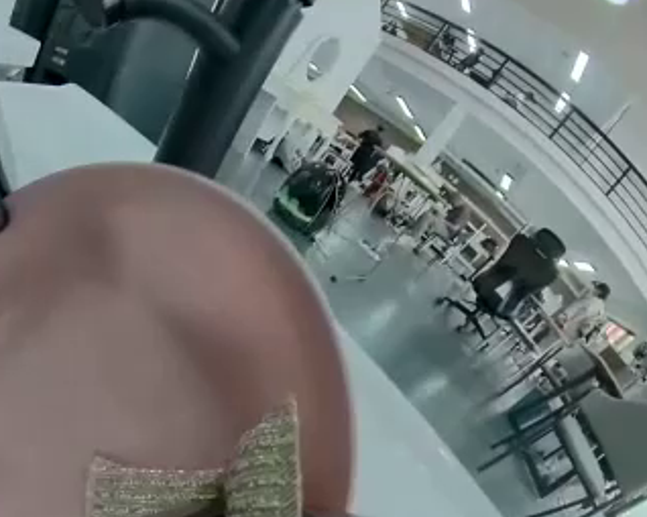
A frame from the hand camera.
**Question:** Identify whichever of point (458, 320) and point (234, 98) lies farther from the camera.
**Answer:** Of point (458, 320) and point (234, 98), the more remote from the camera is point (458, 320).

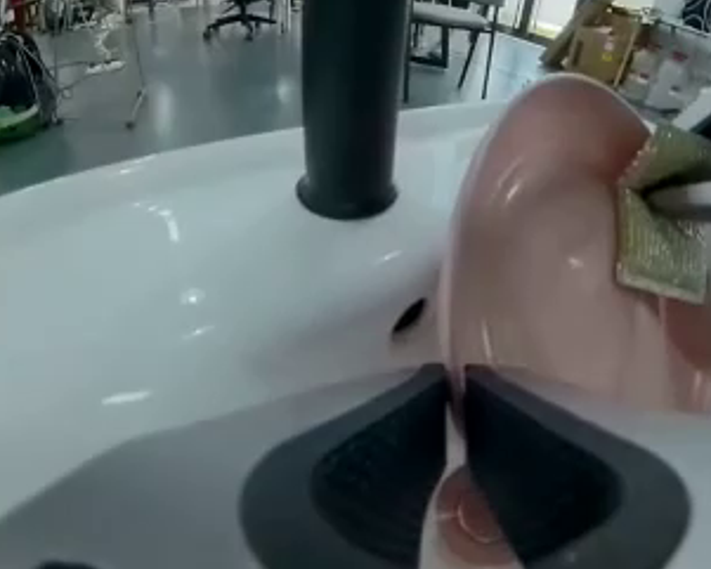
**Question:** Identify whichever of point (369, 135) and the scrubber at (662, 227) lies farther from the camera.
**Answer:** Of point (369, 135) and the scrubber at (662, 227), the more remote from the camera is the scrubber at (662, 227).

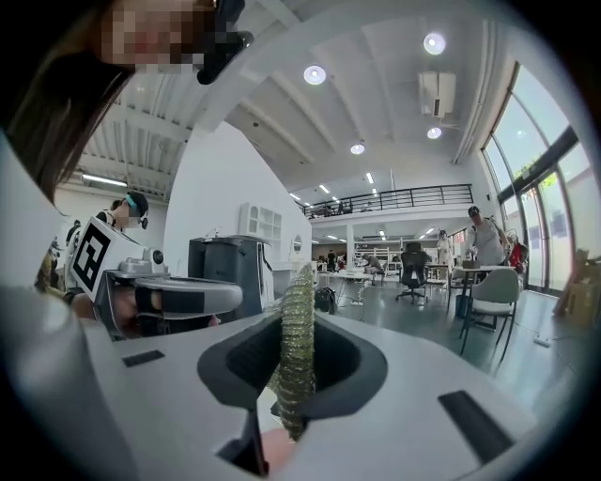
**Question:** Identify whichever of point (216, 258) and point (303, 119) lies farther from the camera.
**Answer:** Of point (216, 258) and point (303, 119), the more remote from the camera is point (303, 119).

